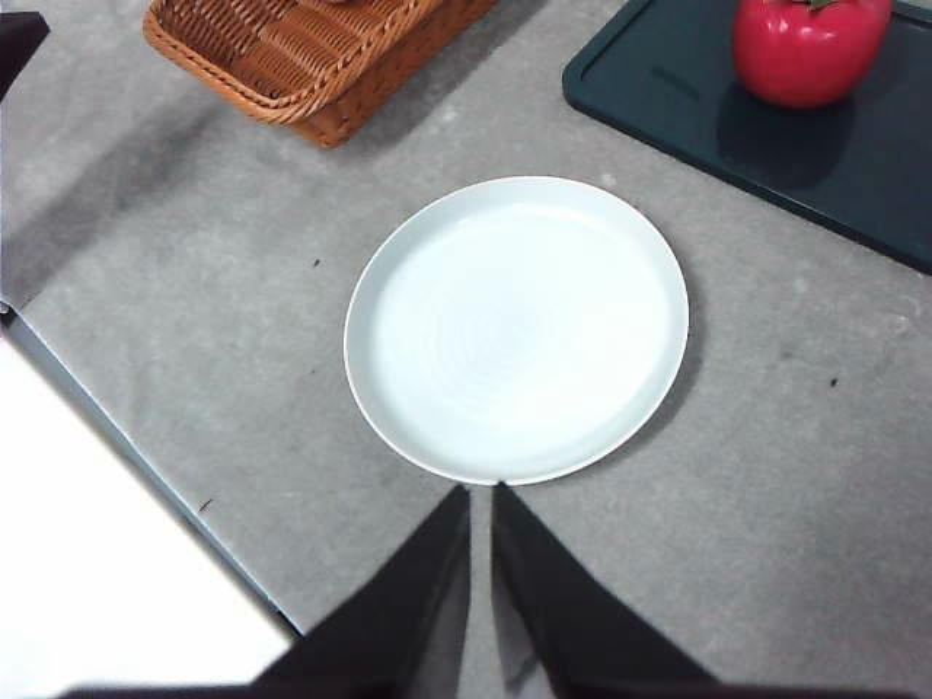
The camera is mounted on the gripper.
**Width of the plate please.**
18.5 cm

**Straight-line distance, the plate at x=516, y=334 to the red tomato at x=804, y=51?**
20.9 cm

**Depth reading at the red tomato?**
34.2 cm

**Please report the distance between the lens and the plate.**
36.3 cm

